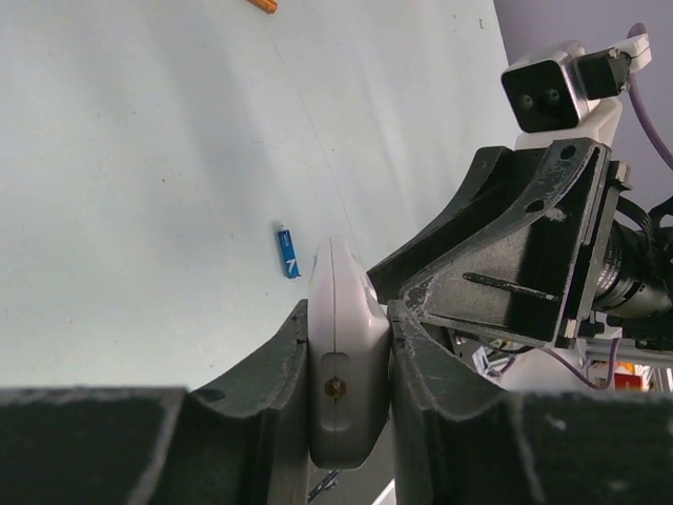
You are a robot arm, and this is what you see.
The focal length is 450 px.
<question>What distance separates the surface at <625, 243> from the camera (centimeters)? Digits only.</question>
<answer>24.2</answer>
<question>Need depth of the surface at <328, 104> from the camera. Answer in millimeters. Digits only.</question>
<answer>444</answer>
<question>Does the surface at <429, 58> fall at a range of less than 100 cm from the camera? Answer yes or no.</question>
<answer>yes</answer>
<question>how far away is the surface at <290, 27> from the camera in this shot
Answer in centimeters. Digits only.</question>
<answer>42.0</answer>
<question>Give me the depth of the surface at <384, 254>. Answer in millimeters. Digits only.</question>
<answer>486</answer>
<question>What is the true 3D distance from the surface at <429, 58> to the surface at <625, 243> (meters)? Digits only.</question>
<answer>0.399</answer>
